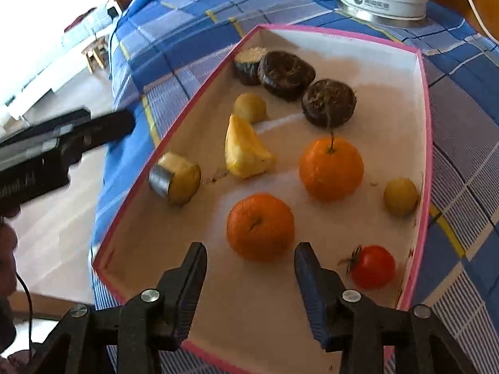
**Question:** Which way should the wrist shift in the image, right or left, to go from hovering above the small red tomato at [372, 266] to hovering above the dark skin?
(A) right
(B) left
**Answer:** B

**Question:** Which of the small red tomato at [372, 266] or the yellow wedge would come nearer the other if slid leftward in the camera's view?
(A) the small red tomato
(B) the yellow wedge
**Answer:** A

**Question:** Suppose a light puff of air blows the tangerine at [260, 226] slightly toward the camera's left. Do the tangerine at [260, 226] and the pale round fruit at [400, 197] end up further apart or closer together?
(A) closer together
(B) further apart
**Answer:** B

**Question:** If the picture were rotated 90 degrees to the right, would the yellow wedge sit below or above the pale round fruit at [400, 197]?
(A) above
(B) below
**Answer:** A

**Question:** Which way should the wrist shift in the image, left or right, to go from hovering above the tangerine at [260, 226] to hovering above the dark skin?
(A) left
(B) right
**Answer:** A

